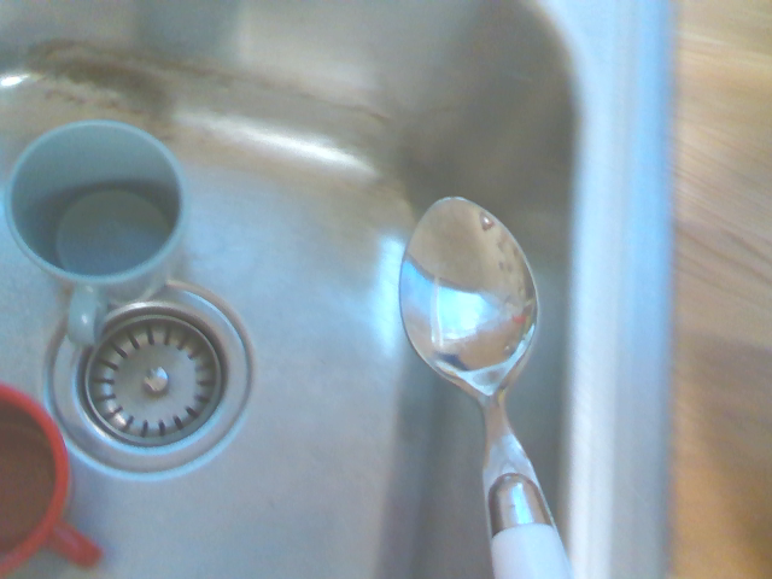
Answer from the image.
**0.03m wide hole, the round drain @ (153, 374) pass or not
Write 1 for yes and 0 for no.**
0

**How far away does the round drain @ (153, 374) sit from the point where this was shot?**
Approx. 0.458m

